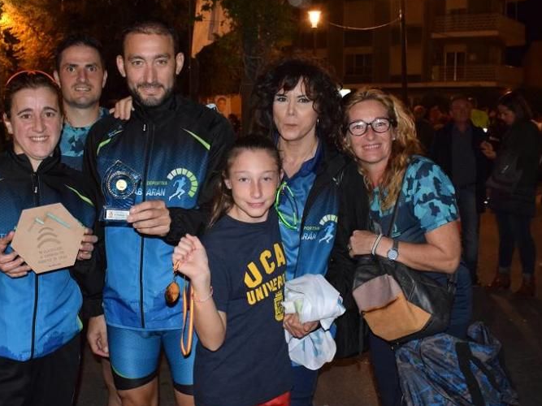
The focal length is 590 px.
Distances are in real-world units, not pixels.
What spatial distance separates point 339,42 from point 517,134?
1232 inches

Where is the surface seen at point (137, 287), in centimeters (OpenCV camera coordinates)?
(-68, 43, 299)

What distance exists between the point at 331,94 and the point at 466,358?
1.48 m

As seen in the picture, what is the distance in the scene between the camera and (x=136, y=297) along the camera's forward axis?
118 inches

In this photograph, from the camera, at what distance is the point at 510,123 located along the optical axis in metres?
7.48

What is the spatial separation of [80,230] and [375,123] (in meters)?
1.55

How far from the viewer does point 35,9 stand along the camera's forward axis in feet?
67.0

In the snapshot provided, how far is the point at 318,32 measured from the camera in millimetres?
37408

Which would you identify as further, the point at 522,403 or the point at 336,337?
the point at 522,403

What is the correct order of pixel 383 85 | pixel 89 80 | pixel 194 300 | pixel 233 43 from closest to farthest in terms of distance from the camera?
pixel 194 300
pixel 89 80
pixel 233 43
pixel 383 85

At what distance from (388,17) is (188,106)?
34705 mm

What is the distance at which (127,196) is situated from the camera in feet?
9.88

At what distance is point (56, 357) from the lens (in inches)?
112

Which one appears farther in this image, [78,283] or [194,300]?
[78,283]

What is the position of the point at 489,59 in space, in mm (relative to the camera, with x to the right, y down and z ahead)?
(13250, -8719, 36319)

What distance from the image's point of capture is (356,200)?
3057mm

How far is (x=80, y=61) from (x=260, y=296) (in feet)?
6.80

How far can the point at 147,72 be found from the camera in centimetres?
304

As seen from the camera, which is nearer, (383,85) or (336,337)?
(336,337)

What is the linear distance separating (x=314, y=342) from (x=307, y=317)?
27 centimetres

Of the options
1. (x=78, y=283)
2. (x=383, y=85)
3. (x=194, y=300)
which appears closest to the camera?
(x=194, y=300)

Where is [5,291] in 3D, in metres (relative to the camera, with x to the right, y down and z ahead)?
(-1.23, 0.41, 2.67)

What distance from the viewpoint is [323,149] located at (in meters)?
3.18
